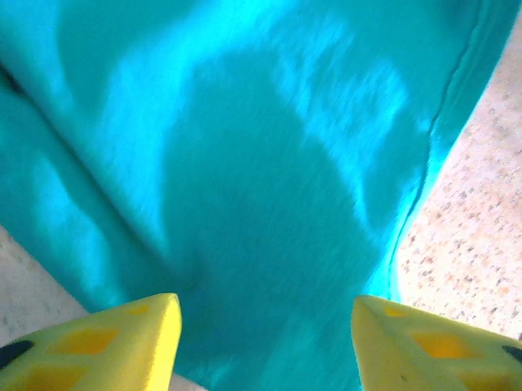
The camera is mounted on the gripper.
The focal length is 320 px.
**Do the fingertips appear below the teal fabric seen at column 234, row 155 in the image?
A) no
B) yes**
B

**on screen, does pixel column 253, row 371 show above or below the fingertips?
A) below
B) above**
A

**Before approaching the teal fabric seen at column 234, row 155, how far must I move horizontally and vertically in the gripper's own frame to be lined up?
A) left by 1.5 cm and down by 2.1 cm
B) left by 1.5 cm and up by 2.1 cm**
B

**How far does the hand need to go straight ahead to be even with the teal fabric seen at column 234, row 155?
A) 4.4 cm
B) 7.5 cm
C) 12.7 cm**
B

